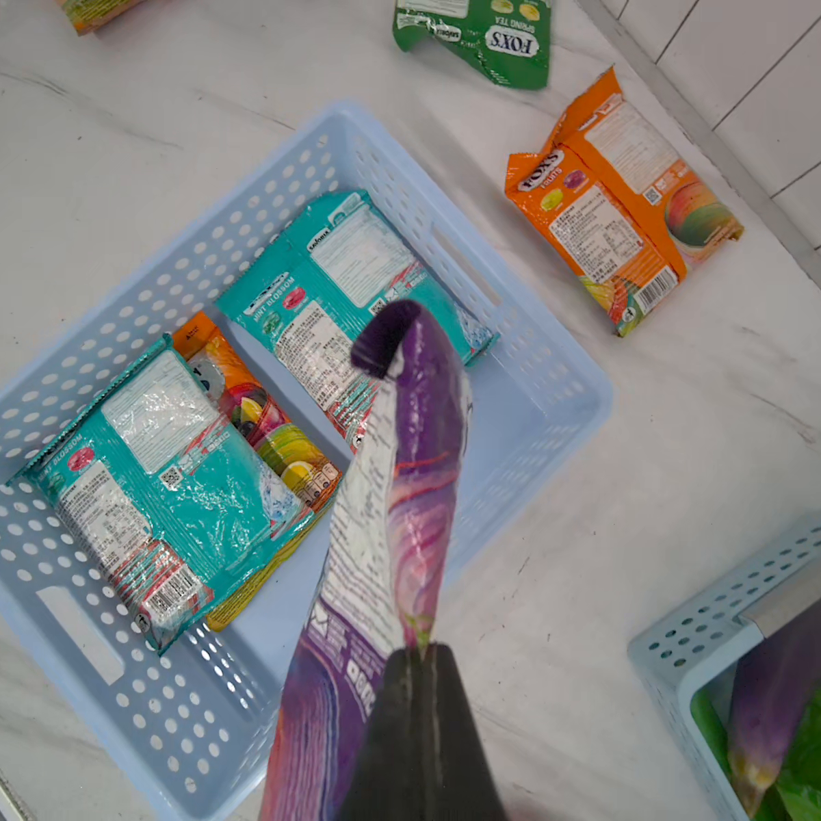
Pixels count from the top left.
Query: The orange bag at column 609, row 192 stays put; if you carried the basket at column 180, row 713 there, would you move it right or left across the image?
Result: Right.
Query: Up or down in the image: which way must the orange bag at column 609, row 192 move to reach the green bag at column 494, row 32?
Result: Up.
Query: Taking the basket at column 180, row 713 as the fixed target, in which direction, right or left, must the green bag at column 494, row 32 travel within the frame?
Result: Left.
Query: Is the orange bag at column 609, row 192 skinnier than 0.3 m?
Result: Yes.
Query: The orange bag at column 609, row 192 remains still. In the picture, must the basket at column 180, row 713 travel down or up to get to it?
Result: Up.
